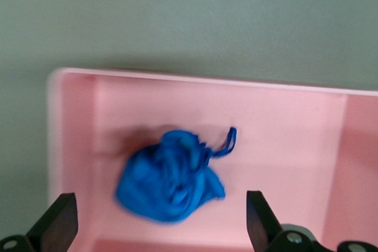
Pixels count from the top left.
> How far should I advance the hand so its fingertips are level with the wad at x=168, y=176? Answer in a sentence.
The fingertips would come level with the wad at x=168, y=176 after a forward move of 0.145 m.
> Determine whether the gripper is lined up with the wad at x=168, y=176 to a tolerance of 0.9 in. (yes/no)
no
